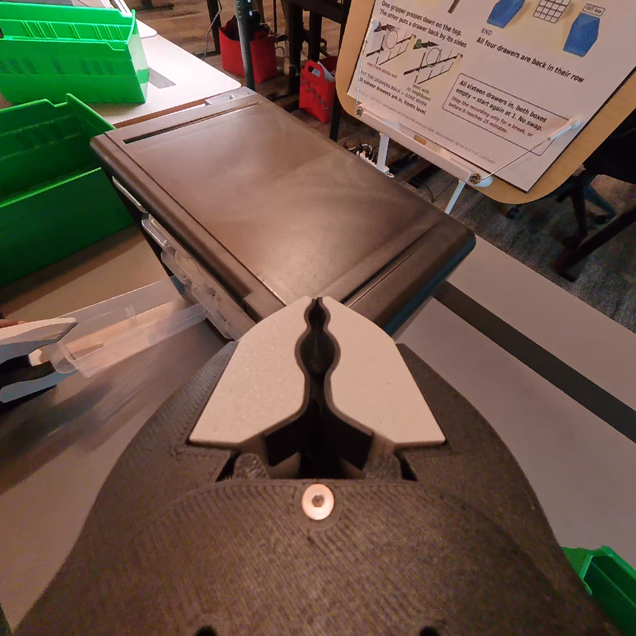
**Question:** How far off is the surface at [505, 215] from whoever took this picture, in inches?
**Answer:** 67 inches

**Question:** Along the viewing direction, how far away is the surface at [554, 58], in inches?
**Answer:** 10 inches

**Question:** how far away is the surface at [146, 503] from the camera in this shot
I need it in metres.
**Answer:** 0.05 metres

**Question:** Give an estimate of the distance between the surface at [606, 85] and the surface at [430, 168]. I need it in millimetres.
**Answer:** 1906 millimetres

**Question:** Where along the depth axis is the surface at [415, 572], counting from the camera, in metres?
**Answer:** 0.04 metres

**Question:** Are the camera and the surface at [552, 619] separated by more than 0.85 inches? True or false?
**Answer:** true

